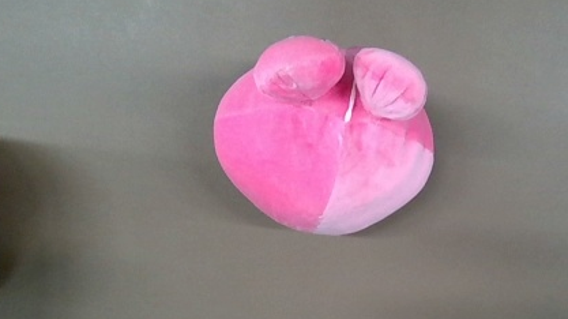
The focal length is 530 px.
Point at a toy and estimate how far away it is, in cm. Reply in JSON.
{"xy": [322, 131], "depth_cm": 37.3}
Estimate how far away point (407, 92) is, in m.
0.336
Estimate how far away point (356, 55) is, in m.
0.350
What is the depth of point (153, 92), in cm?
50.4
